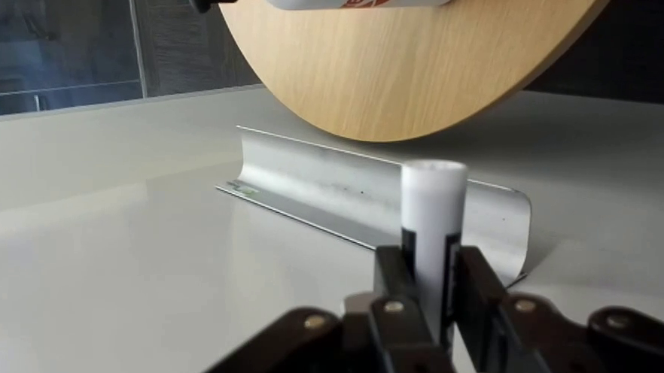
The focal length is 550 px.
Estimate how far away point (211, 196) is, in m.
0.504
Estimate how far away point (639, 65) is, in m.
1.056
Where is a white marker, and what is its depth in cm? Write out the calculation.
Location: (433, 178)
Endpoints: (403, 254), (455, 254)
Apparent span = 455 - 403 = 52 px
Real span ≈ 1.5 cm
Depth = focal length × real span / apparent span = 550 × 1.5 / 52 = 15.9 cm
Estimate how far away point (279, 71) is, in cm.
78.9
